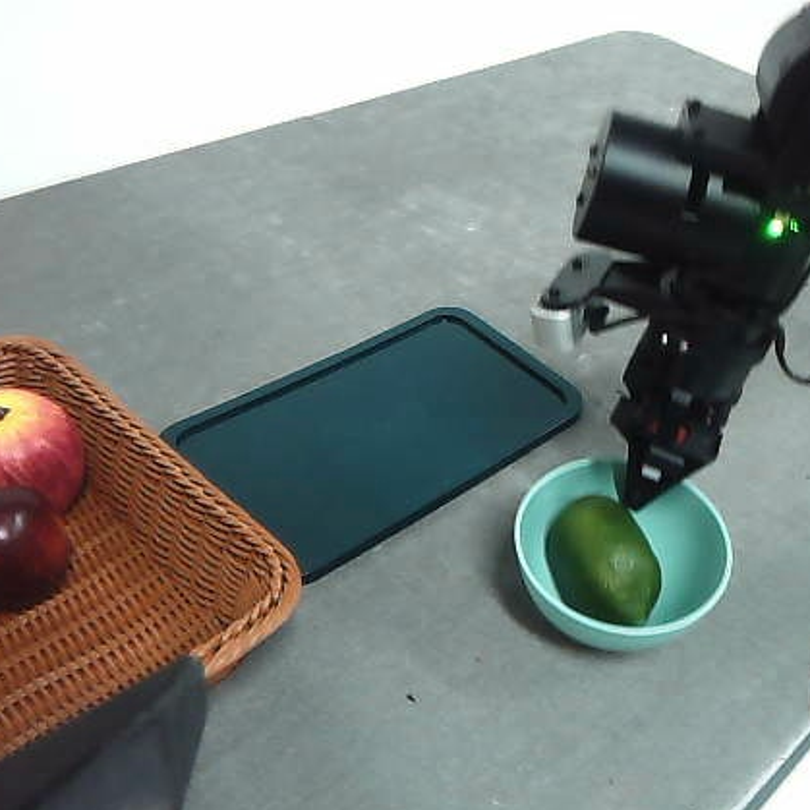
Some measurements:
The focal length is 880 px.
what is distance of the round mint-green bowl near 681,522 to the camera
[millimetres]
519 mm
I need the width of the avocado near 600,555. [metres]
0.057 m
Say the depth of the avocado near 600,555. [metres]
0.488 m
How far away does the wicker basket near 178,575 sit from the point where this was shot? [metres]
0.495 m
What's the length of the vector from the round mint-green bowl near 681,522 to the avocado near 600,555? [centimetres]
6.2 cm
